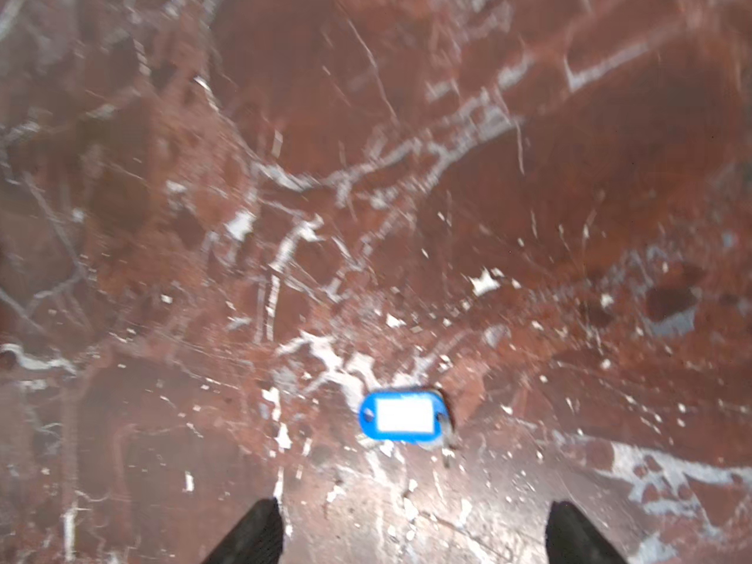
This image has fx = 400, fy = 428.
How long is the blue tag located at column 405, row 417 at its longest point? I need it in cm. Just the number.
5
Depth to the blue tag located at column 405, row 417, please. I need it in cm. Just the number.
20
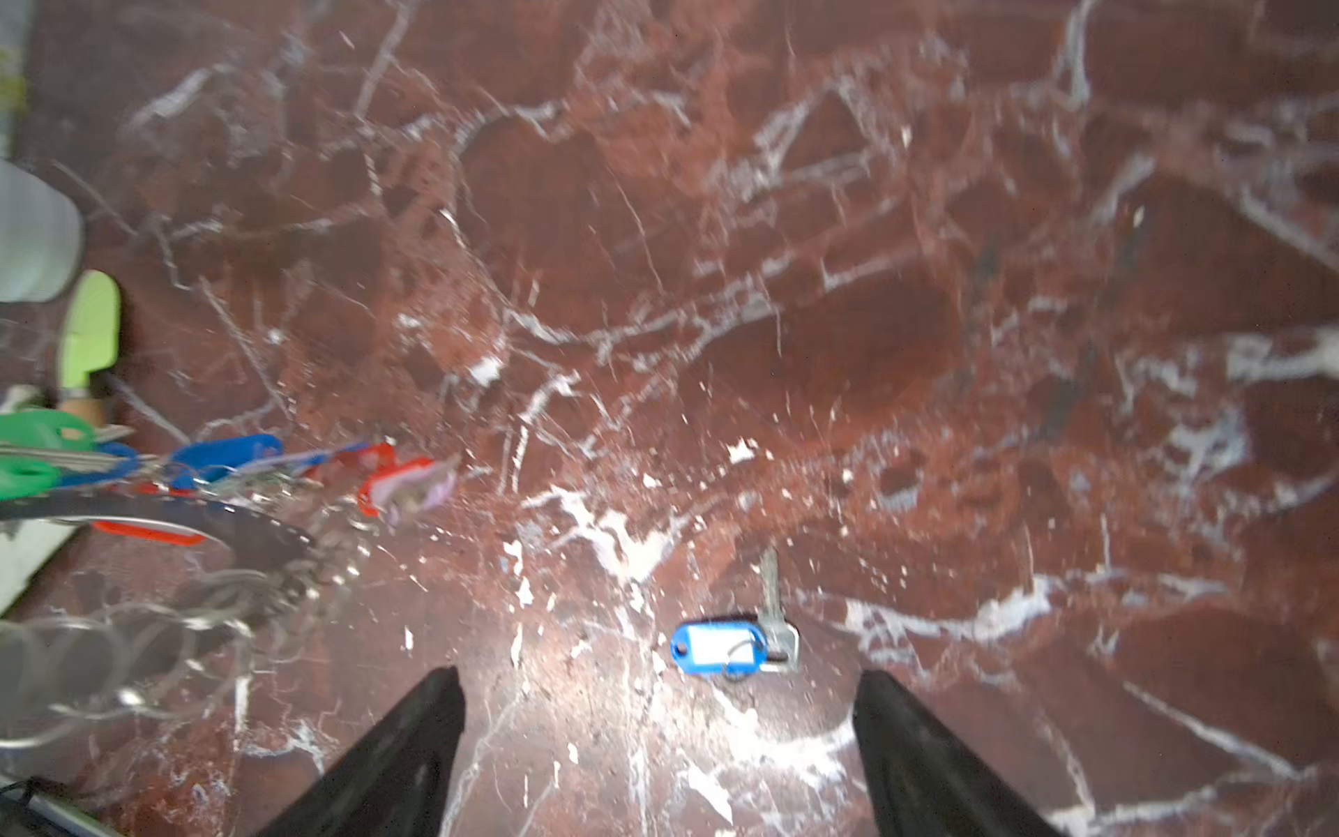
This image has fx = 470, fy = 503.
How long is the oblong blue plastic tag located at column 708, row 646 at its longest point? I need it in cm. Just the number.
5
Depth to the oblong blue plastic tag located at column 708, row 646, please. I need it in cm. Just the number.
23
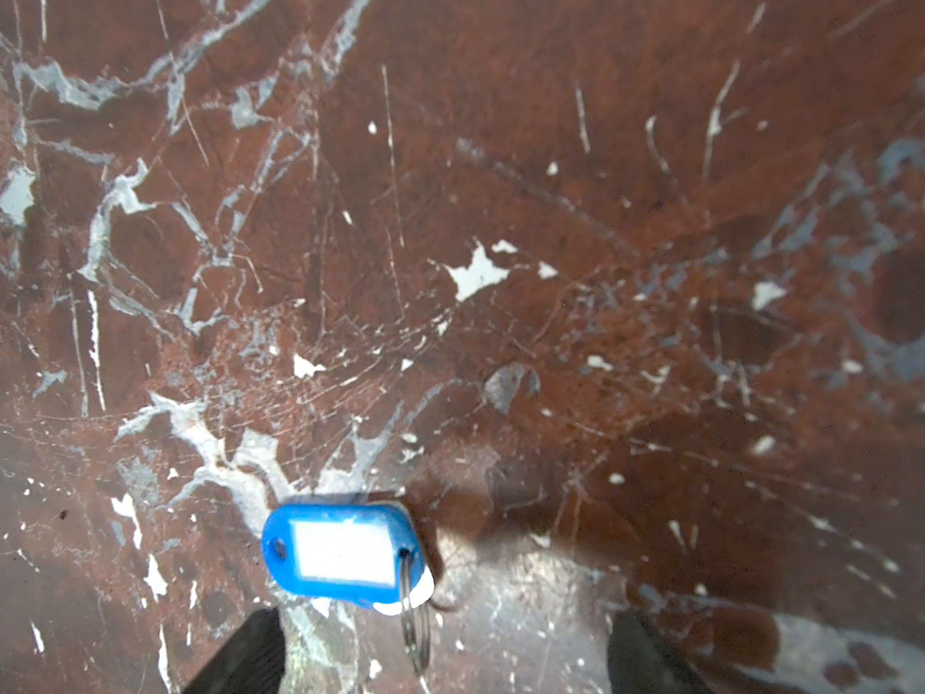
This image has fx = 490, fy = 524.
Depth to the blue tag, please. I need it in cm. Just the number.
12
